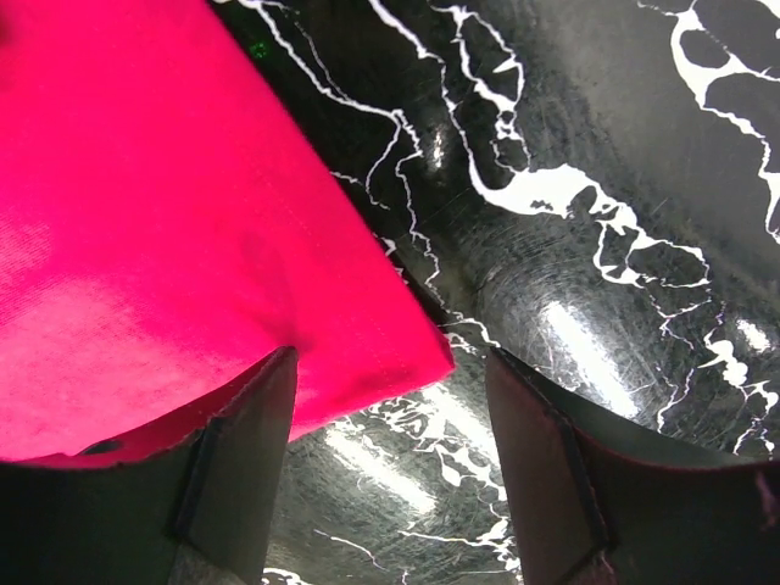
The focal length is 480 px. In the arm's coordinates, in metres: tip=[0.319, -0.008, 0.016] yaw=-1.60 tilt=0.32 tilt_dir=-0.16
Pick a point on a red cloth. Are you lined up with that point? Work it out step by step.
Red cloth: pixel (183, 240)
Going straight down, the gripper lands at: (388, 351)
Gap right in the picture ≈ -0.056 m
Gap up in the picture ≈ 0.039 m
Picture right, in the arm's axes = (cos(yaw), sin(yaw)) = (cos(-1.60), sin(-1.60)) = (-0.029, -1.000)
Picture up, in the arm's axes = (-sin(yaw), cos(yaw)) = (1.000, -0.029)
Move = gap right × picture right + gap up × picture up = -0.056 × (-0.029, -1.000) + 0.039 × (1.000, -0.029) = (0.041, 0.055) m
Target = tip + move = (0.319, -0.008) + (0.041, 0.055) = (0.360, 0.047) m
Length of the move = √(0.041² + 0.055²) = 0.069 m
Lined up (within 0.02 m)? 0.069 ≥ 0.02, so no
